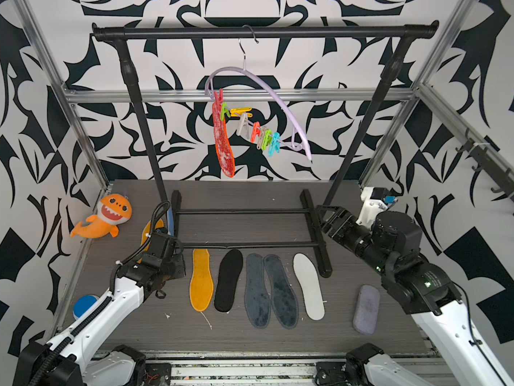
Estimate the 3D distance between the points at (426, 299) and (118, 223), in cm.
95.1
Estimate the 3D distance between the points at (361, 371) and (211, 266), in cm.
52.6
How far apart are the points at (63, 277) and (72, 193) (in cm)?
30.9
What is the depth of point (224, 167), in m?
0.890
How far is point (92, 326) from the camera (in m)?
0.461
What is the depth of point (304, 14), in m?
0.778
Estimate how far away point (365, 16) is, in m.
0.790
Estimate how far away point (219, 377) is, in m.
0.766
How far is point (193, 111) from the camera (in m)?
1.019
